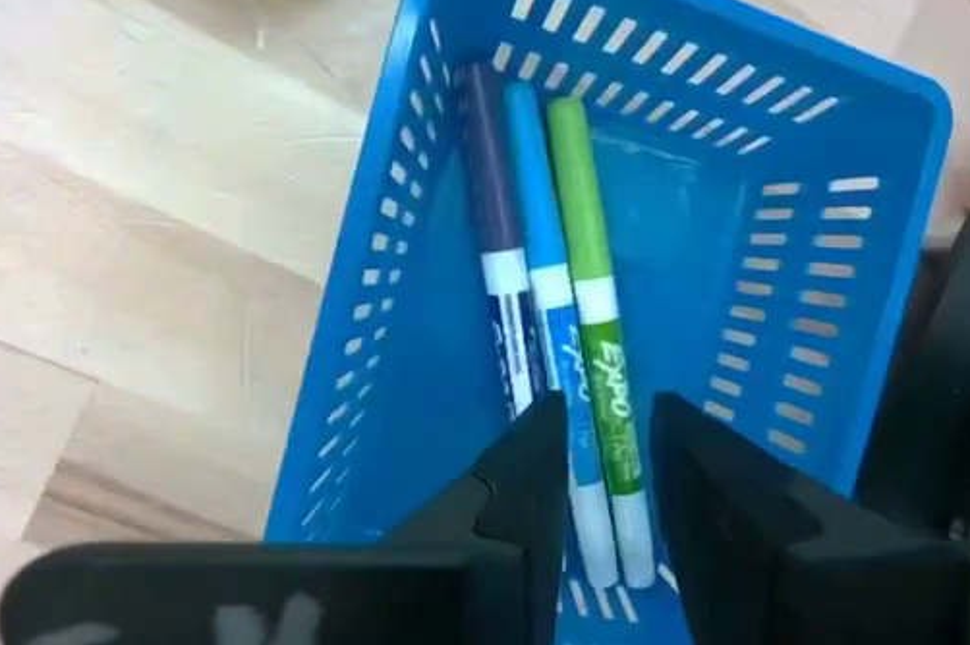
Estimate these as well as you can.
**Question:** Distance between end-effector fingertips and the blue marker seen at column 545, row 302, in mm?
**Answer:** 55

**Question:** Distance between end-effector fingertips and the blue bin seen at column 833, row 261, in mm?
**Answer:** 75

**Question:** Distance between end-effector fingertips and the purple marker seen at column 495, row 244, in mm?
**Answer:** 61

**Question:** Distance between end-effector fingertips and the green marker seen at column 592, row 284, in mm?
**Answer:** 58

